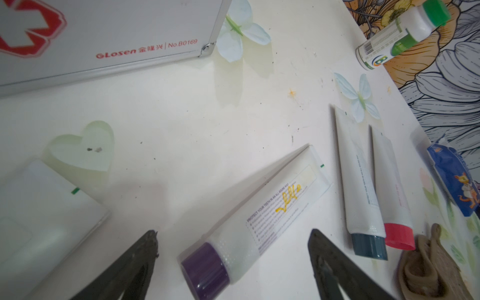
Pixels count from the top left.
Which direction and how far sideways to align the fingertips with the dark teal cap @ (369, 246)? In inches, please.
5.2 inches right, more or less.
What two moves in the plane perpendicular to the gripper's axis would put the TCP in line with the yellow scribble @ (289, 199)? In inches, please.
It's 1.9 inches right and 0.8 inches down in the gripper's frame.
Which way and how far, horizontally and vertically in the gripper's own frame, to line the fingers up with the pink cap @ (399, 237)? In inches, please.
To line the gripper up with the pink cap @ (399, 237) in its own frame, it should move 7.3 inches right and 3.4 inches down.
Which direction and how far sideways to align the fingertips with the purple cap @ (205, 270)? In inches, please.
0.7 inches left, more or less.
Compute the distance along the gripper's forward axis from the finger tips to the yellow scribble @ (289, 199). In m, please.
0.053 metres in the pointing direction.
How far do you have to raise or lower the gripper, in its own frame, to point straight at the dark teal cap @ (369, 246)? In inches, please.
The TCP, moving up or down in gripper coordinates to center on the dark teal cap @ (369, 246), needs to go 2.8 inches down.
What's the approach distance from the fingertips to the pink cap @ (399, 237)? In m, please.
Around 0.064 metres forward.
